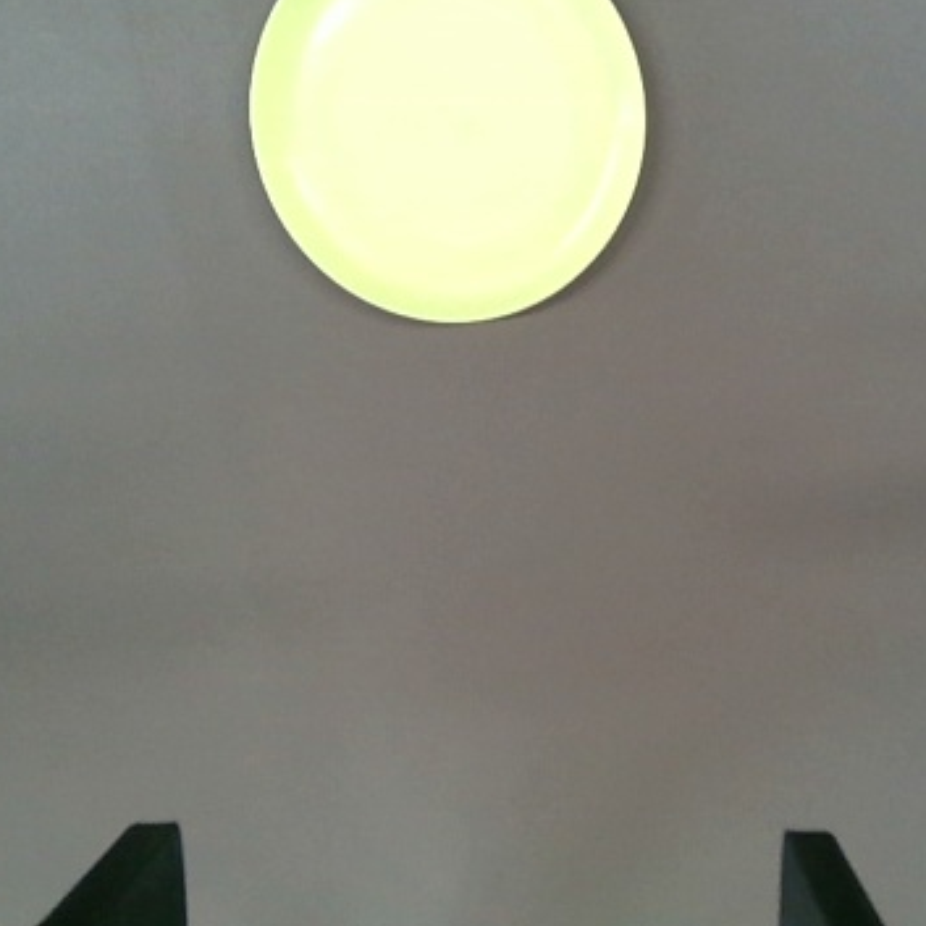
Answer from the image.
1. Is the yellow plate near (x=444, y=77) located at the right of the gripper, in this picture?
Nope.
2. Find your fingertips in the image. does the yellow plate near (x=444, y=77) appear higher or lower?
Higher.
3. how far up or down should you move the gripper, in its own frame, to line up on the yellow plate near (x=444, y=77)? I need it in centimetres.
Up: 21 centimetres.
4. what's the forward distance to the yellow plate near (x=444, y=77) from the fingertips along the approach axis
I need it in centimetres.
34 centimetres.
